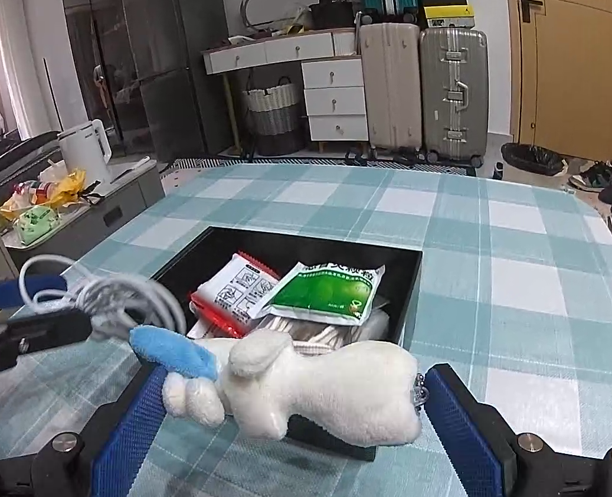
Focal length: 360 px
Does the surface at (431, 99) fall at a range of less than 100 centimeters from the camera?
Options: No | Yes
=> No
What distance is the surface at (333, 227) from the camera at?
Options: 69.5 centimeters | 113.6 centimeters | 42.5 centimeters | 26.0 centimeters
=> 42.5 centimeters
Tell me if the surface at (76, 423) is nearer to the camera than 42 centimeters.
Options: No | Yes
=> Yes
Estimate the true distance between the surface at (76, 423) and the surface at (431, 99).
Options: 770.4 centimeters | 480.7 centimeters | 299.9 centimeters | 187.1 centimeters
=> 187.1 centimeters
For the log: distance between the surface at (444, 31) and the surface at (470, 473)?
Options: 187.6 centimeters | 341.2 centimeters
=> 187.6 centimeters
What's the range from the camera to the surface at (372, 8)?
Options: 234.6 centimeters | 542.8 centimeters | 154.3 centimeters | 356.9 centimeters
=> 154.3 centimeters
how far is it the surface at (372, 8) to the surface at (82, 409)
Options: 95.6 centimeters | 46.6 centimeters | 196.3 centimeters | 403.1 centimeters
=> 196.3 centimeters
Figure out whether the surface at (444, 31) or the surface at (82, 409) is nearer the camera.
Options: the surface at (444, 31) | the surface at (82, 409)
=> the surface at (82, 409)
